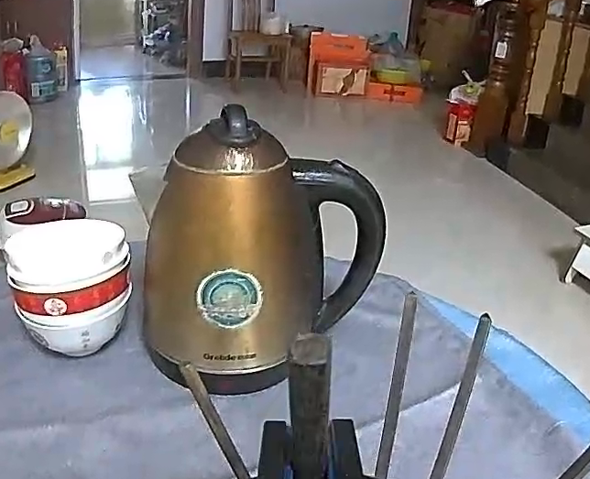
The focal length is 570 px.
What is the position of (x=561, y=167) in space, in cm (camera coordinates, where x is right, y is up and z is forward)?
(143.5, 41.7, 280.0)

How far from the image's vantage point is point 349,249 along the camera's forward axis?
6.767 feet

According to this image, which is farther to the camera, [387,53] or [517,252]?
[387,53]

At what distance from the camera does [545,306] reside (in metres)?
1.793

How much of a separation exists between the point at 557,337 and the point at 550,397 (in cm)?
128.4

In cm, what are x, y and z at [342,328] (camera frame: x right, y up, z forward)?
(5.0, -9.4, 58.8)

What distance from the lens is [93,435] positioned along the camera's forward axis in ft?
1.399

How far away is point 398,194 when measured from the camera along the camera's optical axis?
255.7 cm

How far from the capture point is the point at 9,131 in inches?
89.30

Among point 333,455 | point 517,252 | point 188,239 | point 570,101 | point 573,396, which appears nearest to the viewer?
point 333,455

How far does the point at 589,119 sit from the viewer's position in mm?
2899

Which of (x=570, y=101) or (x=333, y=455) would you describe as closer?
(x=333, y=455)

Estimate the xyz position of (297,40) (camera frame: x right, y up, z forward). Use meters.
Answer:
(0.017, 1.585, 4.290)

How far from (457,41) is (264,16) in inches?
63.89

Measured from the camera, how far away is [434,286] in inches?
73.36

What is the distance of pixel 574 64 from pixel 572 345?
213.7 centimetres

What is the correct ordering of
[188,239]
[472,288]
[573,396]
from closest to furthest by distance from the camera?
[188,239] < [573,396] < [472,288]

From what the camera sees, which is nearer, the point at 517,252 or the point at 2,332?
the point at 2,332

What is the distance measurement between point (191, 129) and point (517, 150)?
1.859 metres

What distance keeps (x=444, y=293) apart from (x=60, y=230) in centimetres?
151.9

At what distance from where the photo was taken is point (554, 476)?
0.409 m

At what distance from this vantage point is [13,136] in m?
2.293

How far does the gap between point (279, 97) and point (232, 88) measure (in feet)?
1.403
